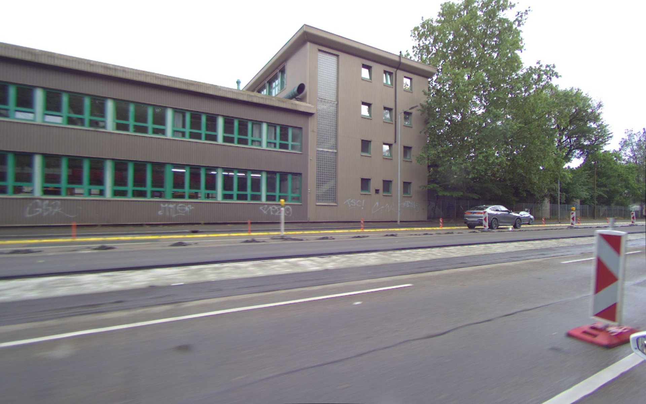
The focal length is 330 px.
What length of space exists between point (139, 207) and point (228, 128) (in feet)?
40.0

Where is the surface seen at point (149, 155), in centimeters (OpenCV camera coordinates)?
(-1232, -331, 2316)

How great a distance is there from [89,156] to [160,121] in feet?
23.9

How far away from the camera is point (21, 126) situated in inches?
777

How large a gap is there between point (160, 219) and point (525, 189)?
50.3 meters

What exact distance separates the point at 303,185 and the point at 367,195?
283 inches

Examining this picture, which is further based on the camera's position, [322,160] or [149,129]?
[322,160]

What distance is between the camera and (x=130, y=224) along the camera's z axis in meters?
22.6

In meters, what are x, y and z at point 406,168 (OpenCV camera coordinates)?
(8.82, -3.74, 35.90)

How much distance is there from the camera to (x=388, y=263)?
8.86 metres

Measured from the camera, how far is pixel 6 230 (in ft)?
58.2

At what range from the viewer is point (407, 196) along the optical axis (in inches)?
1413

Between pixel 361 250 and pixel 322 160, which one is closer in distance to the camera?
pixel 361 250

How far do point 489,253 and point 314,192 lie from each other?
20.0 metres

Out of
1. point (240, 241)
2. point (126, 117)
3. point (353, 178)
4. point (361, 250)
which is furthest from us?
point (353, 178)

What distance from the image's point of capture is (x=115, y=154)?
22.1 meters

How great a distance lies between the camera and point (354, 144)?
32.3m

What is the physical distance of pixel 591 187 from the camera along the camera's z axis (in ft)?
194

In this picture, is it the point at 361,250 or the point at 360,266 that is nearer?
the point at 360,266

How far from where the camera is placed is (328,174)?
30.9 meters

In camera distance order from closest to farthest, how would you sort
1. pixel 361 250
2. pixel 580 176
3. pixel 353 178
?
pixel 361 250, pixel 353 178, pixel 580 176

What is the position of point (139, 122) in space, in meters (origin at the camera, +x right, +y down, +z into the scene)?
(-12.93, -5.46, 22.98)

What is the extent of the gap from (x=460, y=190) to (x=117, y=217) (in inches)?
1229
